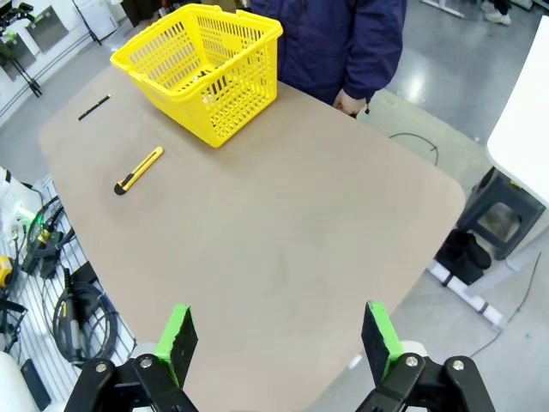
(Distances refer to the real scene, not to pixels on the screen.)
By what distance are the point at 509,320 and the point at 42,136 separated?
2.075m

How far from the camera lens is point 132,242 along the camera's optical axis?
1.877 ft

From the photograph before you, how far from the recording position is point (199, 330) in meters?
0.471

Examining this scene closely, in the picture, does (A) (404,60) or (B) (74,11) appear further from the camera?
(B) (74,11)

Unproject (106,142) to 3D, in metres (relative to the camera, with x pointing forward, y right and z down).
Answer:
(0.737, -0.449, -0.192)

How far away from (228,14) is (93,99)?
58.1 centimetres

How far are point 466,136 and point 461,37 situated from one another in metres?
1.274

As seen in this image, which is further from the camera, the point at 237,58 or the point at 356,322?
the point at 237,58

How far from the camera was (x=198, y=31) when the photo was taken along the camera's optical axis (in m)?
0.696

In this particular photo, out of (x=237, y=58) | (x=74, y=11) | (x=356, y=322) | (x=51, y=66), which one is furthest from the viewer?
(x=51, y=66)

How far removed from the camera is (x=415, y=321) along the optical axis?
3.985 ft

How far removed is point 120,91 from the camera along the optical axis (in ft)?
2.777

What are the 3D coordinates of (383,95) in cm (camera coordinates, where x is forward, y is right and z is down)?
(185.7, 70.4, -77.7)

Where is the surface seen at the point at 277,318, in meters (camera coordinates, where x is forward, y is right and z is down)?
(0.461, 0.004, 0.157)

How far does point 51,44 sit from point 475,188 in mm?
4777

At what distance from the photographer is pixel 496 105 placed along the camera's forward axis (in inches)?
67.03

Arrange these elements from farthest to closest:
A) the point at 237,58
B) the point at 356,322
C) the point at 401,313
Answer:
the point at 401,313 > the point at 237,58 > the point at 356,322

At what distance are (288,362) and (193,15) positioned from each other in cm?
79.0

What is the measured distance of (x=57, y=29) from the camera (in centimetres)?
282.6

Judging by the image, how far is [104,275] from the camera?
551mm

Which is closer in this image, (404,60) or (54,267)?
(54,267)

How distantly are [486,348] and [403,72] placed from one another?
183.0cm

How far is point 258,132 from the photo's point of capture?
640 mm
